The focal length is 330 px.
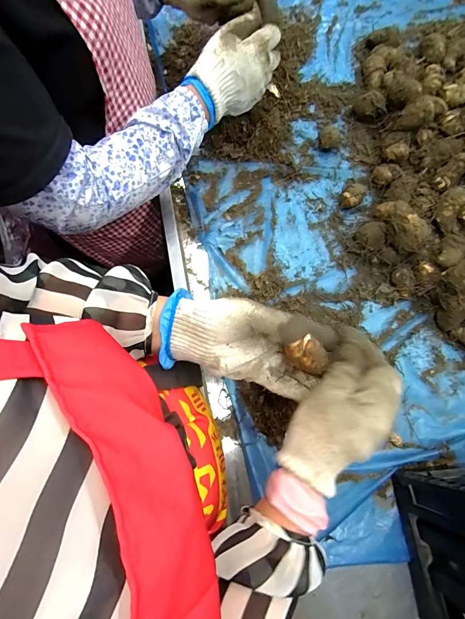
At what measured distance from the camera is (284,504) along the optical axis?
27.5 cm

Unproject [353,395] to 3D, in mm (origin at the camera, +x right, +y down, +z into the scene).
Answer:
(105, 75, 286)

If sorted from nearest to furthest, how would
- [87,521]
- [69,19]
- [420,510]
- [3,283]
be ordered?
[87,521], [3,283], [69,19], [420,510]

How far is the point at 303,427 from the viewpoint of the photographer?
0.290 metres

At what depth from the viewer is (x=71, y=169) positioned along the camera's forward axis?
34.2cm

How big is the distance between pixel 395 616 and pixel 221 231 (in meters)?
0.572

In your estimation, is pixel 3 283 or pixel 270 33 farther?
pixel 270 33

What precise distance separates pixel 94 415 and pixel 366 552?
420 millimetres

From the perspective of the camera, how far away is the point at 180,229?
0.533 meters

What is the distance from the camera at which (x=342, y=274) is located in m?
0.513

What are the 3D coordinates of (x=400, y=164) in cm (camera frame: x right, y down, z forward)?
(27.0, -23.3, 52.7)

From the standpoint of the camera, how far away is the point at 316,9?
640 millimetres

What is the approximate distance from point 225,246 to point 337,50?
44.8 cm

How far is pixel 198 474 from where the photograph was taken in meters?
0.319

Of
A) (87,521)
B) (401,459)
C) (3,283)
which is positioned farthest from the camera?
(401,459)

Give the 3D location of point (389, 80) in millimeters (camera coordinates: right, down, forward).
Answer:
(268, -390, 559)

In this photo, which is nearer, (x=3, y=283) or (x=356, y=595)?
(x=3, y=283)

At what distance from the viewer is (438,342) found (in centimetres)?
49.0

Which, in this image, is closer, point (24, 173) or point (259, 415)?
point (24, 173)

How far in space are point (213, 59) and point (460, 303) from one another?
17.80 inches

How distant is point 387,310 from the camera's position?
502mm

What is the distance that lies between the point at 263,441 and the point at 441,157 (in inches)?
19.77

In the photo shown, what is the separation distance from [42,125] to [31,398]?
0.829 feet
